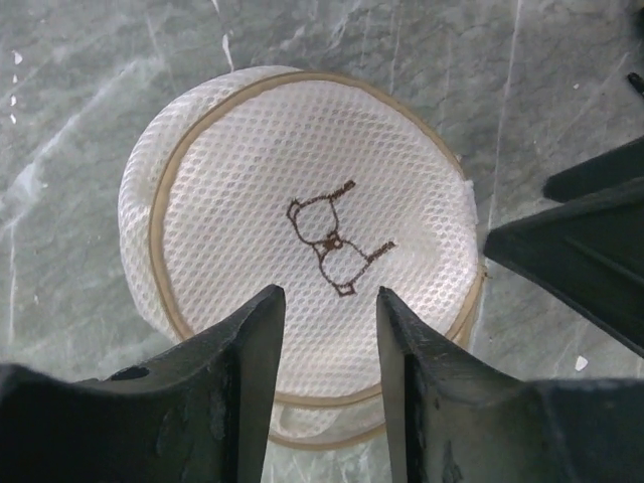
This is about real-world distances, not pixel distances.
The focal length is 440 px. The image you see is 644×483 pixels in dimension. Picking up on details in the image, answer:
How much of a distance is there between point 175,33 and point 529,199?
228mm

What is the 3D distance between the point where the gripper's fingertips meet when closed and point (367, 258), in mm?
74

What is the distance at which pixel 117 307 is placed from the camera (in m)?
0.233

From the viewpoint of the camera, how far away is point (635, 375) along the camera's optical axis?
0.293 metres

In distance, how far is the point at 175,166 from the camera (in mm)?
197

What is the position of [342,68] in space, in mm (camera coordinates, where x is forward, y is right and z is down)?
(248, 12, -99)

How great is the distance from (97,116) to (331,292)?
15.1 centimetres

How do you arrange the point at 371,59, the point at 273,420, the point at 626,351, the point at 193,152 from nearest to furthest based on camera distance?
the point at 193,152 < the point at 273,420 < the point at 371,59 < the point at 626,351

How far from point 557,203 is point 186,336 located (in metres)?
0.234

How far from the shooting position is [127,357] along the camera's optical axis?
23.4cm

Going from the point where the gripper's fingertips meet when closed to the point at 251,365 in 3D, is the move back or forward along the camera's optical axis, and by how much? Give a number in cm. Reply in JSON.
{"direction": "back", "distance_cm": 5.1}

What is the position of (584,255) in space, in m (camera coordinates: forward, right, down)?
(0.158, 0.100, 0.005)

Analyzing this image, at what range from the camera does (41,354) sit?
0.228m

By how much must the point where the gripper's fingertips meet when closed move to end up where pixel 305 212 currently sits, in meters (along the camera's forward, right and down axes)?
(0.064, -0.010, -0.032)

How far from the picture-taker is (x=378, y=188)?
219mm

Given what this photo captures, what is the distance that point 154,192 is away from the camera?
8.14 inches

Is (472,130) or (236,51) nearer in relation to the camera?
(236,51)

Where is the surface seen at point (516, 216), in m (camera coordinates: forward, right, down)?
(0.267, 0.123, -0.016)

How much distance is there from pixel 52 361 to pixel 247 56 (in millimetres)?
190

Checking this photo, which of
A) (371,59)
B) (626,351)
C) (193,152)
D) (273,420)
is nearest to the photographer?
(193,152)

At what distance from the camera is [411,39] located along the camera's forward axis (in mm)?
254

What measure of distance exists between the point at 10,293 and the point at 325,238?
0.527 feet

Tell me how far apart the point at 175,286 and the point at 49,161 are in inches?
3.84

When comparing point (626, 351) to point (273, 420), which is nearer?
point (273, 420)

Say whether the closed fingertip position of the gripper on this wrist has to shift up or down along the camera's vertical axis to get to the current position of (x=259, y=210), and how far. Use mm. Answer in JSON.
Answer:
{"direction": "up", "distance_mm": 33}

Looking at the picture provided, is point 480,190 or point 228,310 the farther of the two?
point 480,190

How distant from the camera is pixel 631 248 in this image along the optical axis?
146 mm
